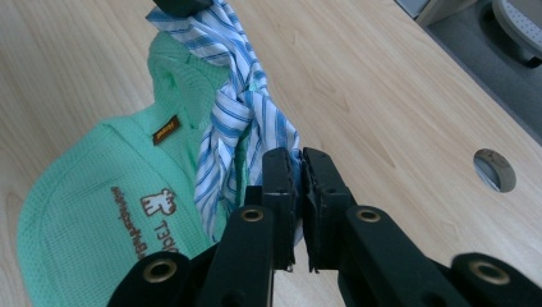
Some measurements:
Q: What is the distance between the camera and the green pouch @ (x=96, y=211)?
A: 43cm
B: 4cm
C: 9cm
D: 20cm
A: D
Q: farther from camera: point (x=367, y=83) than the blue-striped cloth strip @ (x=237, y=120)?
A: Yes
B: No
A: A
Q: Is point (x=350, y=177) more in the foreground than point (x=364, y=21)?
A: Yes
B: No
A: A
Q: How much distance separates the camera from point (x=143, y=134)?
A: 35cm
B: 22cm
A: B
